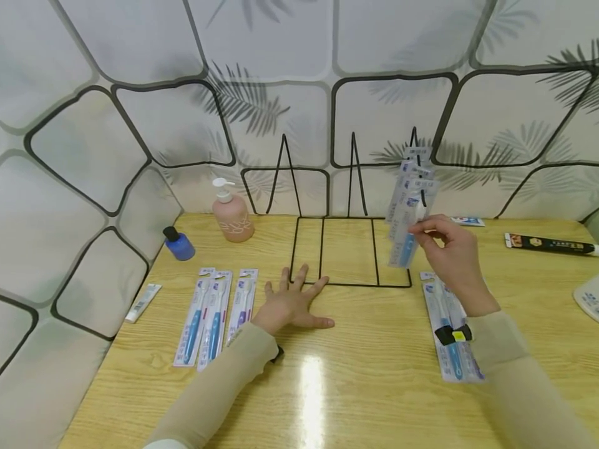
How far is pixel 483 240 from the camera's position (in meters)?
0.682

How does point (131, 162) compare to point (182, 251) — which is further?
point (182, 251)

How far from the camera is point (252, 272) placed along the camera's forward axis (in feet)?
2.165

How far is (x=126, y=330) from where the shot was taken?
0.583 metres

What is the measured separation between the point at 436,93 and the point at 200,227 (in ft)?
1.945

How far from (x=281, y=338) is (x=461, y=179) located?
496 mm

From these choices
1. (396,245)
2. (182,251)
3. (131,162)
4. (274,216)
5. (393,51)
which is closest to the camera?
(393,51)

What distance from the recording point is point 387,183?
25.46 inches

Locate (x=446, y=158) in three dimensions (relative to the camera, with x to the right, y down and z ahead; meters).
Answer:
(0.284, -0.142, 0.583)

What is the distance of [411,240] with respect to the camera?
0.496 meters

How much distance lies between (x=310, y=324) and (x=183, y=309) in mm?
266

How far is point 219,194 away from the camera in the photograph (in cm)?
62.4

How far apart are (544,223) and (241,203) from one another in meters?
0.679

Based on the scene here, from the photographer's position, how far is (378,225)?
0.730m

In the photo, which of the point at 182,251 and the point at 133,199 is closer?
the point at 133,199

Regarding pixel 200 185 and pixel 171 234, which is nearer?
pixel 171 234

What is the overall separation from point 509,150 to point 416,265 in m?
0.294

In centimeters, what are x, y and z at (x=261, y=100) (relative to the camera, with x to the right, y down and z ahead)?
(-6.4, -22.9, 49.5)

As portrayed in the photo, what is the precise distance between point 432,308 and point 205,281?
1.528ft

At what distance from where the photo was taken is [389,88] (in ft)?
1.560

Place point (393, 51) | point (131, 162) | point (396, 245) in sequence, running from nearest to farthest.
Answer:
point (393, 51) < point (396, 245) < point (131, 162)

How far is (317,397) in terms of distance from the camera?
0.496 metres

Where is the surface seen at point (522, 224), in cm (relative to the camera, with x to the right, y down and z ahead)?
(50.6, 0.1, 69.1)
